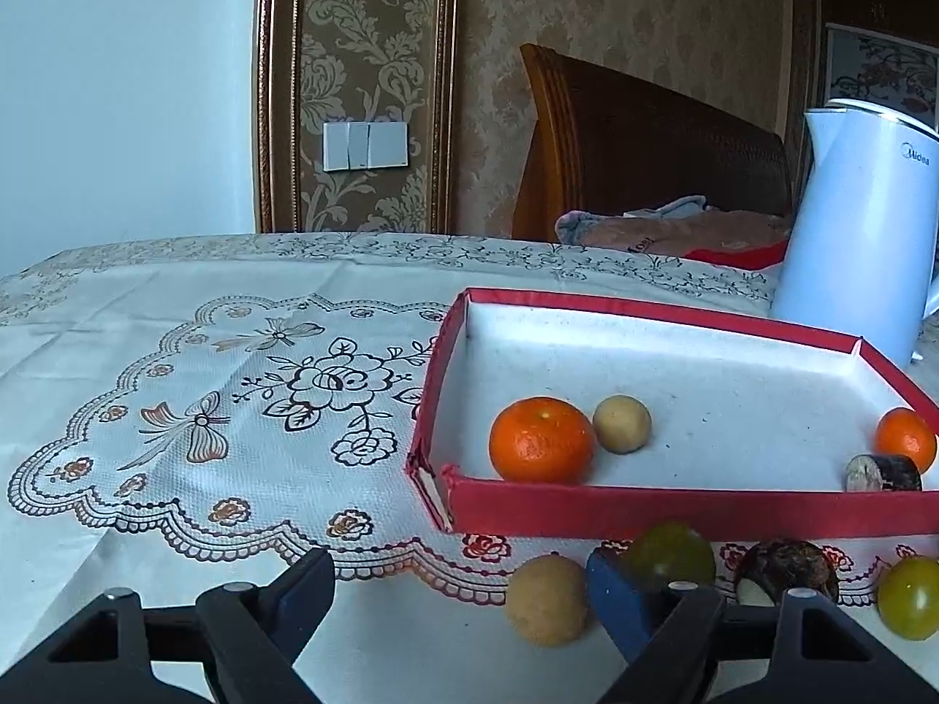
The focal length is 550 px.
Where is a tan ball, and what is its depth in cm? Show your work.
Pixel: (622, 423)
Edges: (614, 395), (631, 452)
Span in pixels = √((631 − 614)² + (452 − 395)²) = 59 px
Physical span ≈ 2.8 cm
Distance = focal length × physical span / span in pixels = 550 × 2.8 / 59 = 26.1 cm
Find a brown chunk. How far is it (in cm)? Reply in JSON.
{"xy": [787, 573], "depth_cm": 16.0}
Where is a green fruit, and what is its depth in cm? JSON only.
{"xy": [672, 555], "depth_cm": 16.3}
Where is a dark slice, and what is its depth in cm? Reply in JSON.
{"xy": [882, 475], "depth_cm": 19.4}
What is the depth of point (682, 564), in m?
0.161
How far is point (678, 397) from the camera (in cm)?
30.4
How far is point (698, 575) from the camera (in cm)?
16.1
